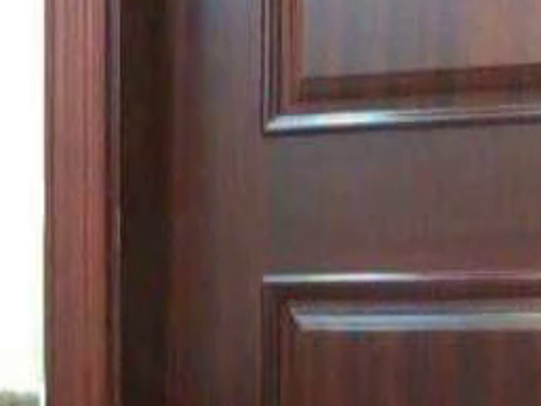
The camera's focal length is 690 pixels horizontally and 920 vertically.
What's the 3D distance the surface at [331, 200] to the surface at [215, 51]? 20 cm.
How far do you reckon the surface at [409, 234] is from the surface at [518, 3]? 23 cm.
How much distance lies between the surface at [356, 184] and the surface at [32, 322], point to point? 36 cm.
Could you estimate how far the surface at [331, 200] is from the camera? 80 cm.
